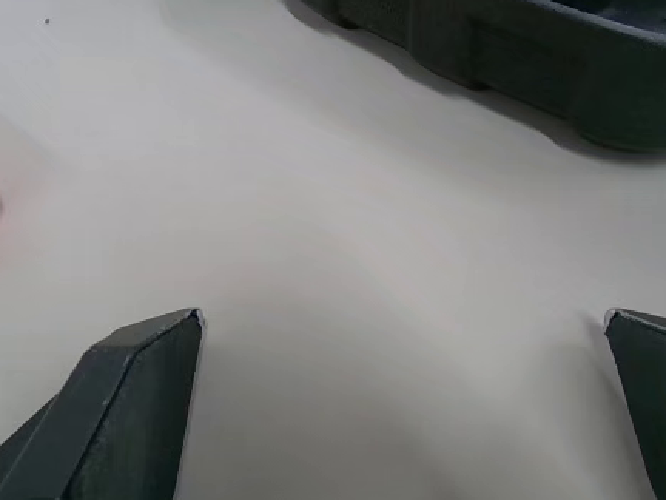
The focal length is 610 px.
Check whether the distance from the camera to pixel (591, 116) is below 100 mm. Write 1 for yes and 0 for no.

0

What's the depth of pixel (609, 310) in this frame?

Pixel (609, 310) sits about 106 mm away.

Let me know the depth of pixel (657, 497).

Somewhere near 80 mm.

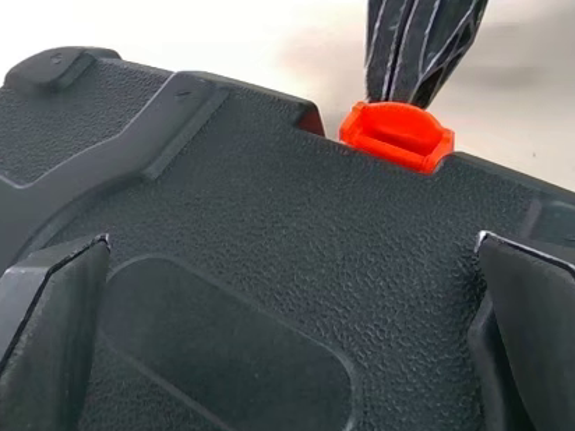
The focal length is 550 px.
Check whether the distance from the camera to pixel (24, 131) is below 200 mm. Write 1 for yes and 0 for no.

1

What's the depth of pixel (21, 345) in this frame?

Pixel (21, 345) sits about 63 mm away.

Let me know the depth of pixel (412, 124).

Somewhere near 133 mm.

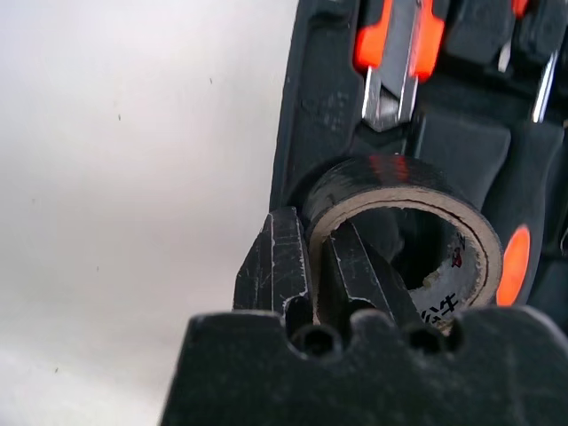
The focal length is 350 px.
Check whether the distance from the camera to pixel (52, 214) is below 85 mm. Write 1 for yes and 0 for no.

0

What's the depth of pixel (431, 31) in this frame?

Pixel (431, 31) sits about 112 mm away.

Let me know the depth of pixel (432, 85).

Somewhere near 121 mm.

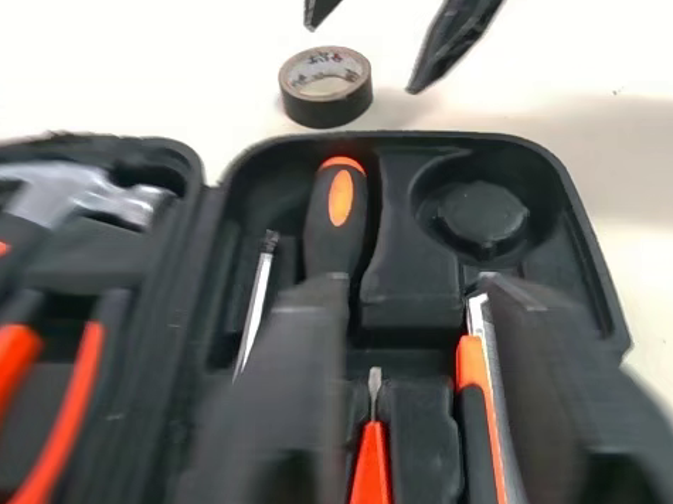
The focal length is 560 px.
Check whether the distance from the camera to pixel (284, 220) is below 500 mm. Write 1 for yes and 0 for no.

1

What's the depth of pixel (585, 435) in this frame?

Pixel (585, 435) sits about 59 mm away.

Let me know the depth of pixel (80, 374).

Somewhere near 180 mm.

